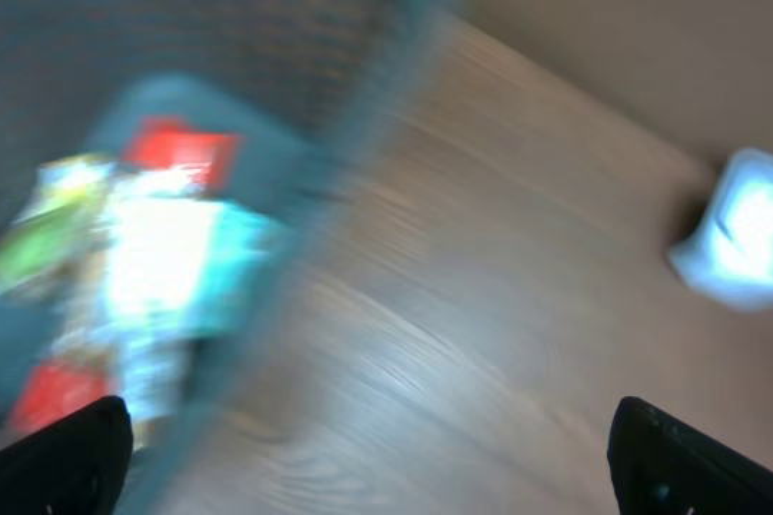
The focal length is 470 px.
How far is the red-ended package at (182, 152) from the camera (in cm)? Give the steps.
True size ≈ 9.2 cm
Edge pixels: (137, 137), (227, 167)
Apparent size = √((227 - 137)² + (167 - 137)²) = 95 px
Depth = focal length × true size / apparent size = 470 × 9.2 / 95 = 45.5 cm
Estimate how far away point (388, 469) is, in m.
0.458
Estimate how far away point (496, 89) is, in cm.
57.9
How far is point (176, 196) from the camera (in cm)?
43.5
